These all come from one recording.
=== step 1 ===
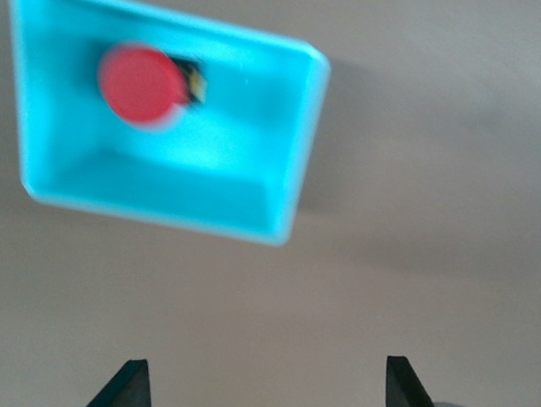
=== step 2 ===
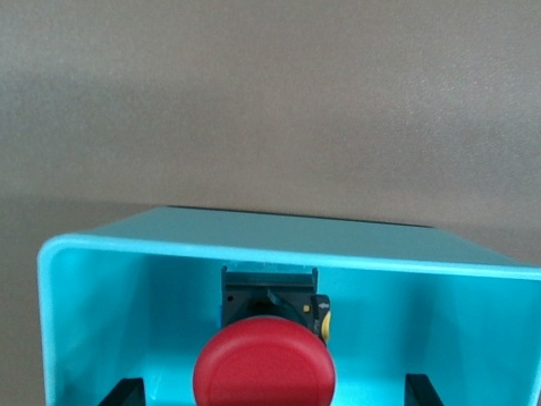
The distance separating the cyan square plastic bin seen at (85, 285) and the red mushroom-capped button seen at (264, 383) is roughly 6.3cm.
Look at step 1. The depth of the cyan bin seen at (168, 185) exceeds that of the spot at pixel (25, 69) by 5.4cm.
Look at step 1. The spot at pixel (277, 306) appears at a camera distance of 34.2cm.
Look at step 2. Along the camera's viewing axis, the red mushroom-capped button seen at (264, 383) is 11.5cm out.
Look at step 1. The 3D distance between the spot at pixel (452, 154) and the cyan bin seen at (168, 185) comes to 20.3cm.
